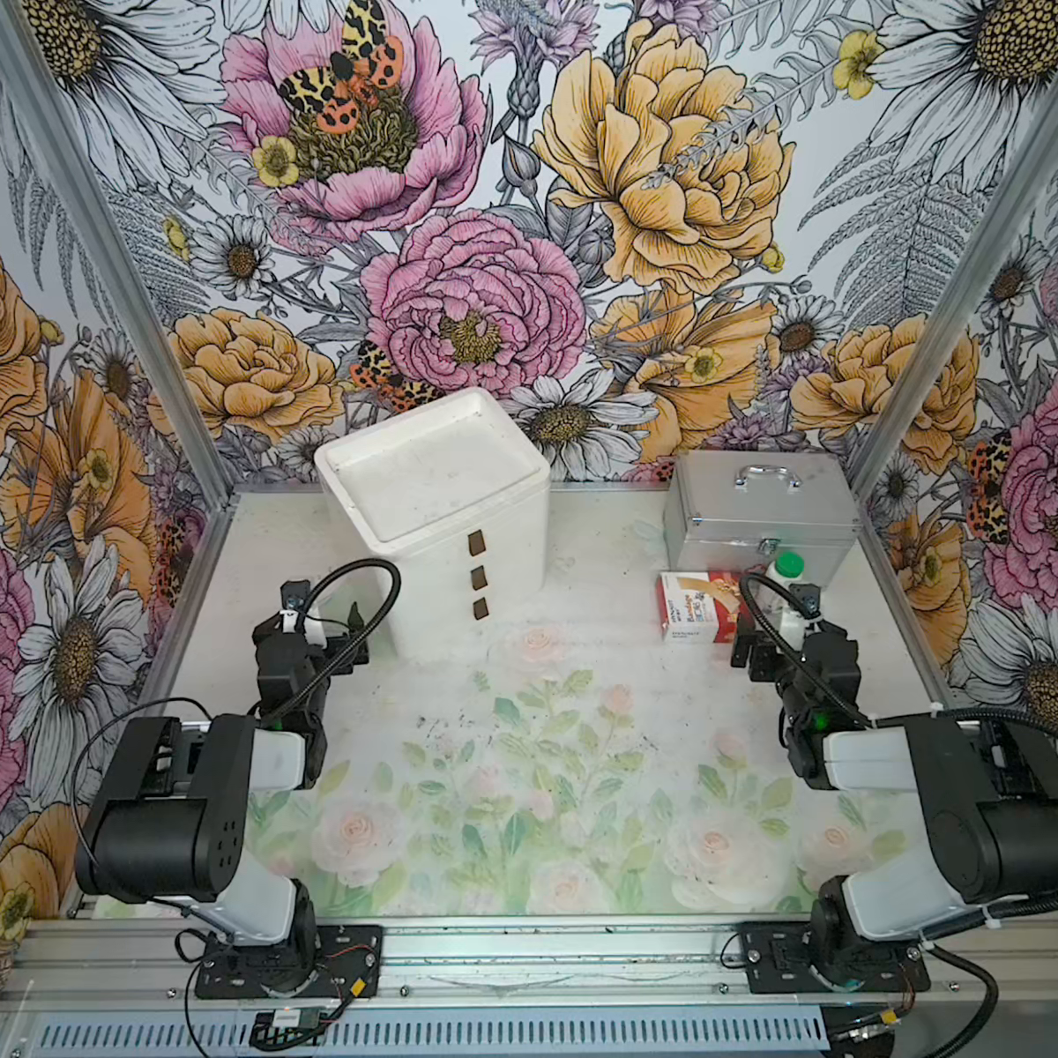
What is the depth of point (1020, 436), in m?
0.887
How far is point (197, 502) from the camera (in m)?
1.216
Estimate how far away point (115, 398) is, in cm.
95.8
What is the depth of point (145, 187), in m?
0.872
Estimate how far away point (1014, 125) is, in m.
0.826
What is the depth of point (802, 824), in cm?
85.6
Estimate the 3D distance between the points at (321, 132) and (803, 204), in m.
0.632
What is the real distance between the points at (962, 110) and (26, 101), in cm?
110.5
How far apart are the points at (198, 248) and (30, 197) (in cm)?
19.6
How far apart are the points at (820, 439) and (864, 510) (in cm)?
17.9
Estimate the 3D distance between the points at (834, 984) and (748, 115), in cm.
100.5
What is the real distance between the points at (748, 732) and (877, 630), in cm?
29.9
